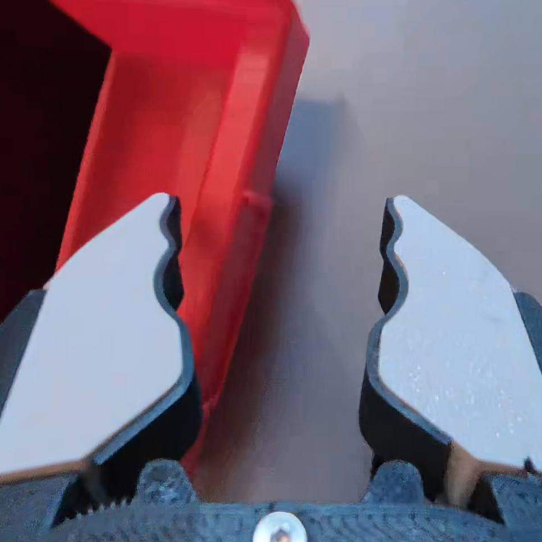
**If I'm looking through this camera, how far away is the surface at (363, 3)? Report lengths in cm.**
About 17.7 centimeters.

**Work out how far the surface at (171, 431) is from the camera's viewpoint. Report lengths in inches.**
About 2.9 inches from the camera.

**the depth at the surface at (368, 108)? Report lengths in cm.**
The camera is 17.9 centimeters from the surface at (368, 108).

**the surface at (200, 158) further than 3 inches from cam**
Yes

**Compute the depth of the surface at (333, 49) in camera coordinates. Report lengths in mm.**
The surface at (333, 49) sits about 182 millimeters away.

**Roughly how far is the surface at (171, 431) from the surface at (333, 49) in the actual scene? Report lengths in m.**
The distance is about 0.166 meters.

